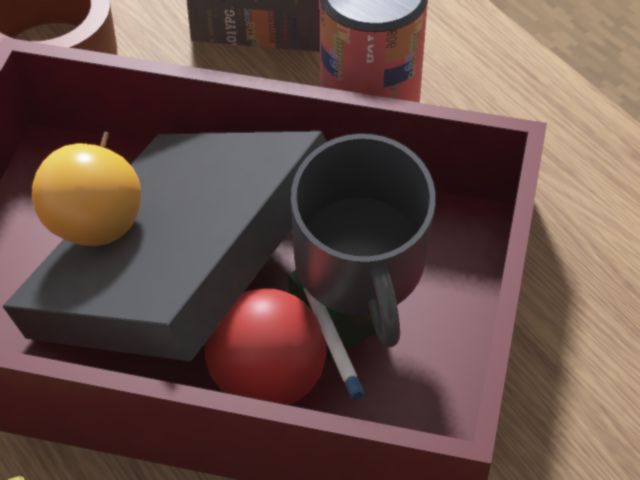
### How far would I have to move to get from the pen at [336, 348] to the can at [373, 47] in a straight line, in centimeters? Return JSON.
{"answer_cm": 22.8}

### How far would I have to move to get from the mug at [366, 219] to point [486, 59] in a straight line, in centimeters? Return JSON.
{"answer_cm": 25.3}

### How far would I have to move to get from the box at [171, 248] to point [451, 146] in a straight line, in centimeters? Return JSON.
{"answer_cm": 21.1}

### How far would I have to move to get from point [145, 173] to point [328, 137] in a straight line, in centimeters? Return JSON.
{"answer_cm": 12.8}

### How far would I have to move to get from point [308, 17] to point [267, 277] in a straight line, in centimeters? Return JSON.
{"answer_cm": 22.8}

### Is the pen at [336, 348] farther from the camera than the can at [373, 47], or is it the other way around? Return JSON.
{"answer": "can"}

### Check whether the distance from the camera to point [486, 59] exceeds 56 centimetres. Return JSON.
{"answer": true}

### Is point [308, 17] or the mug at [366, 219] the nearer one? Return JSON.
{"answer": "mug at [366, 219]"}

